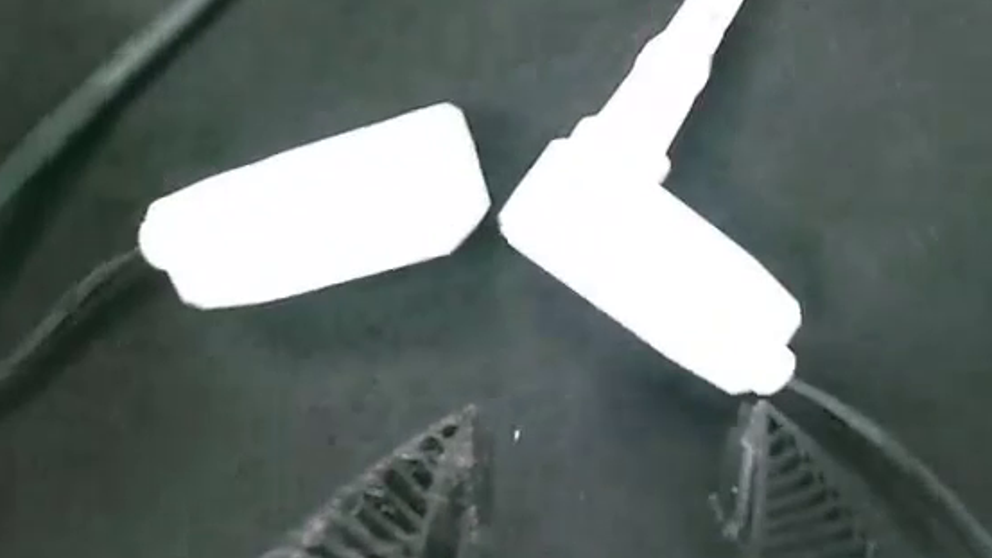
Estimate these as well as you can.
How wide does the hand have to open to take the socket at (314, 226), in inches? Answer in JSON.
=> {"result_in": 0.8}
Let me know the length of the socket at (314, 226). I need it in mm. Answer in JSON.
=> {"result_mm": 55}
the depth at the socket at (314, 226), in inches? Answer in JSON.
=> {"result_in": 4.9}
